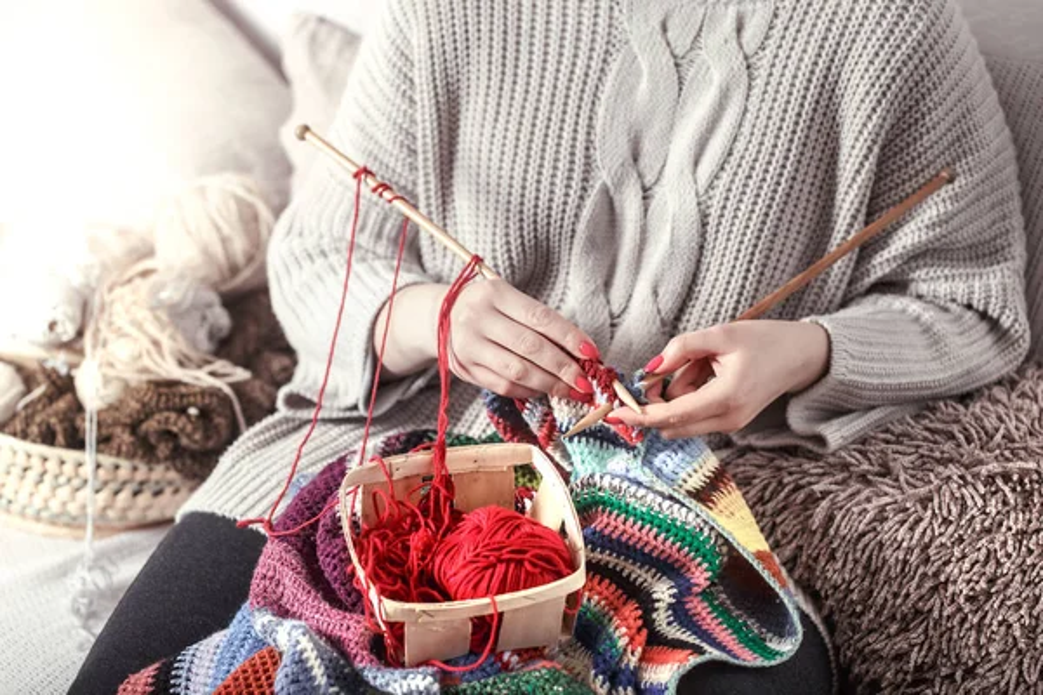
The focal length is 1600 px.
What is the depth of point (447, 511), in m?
1.015
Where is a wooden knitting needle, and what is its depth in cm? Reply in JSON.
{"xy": [805, 277], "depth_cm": 116.4}
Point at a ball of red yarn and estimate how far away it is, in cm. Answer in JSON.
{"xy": [498, 555], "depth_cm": 95.1}
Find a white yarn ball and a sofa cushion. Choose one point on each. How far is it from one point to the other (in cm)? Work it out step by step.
White yarn ball: pixel (216, 233), depth ≈ 148.0 cm
Sofa cushion: pixel (313, 80), depth ≈ 157.5 cm
Difference across the image ≈ 17.6 cm
Depth difference = 157.5 − 148.0 = 9.5 cm
Distance = √(difference across the image² + depth difference²) = √(17.6² + 9.5²) = 20.0 cm
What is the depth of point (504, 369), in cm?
109.0
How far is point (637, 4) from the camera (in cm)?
121.6
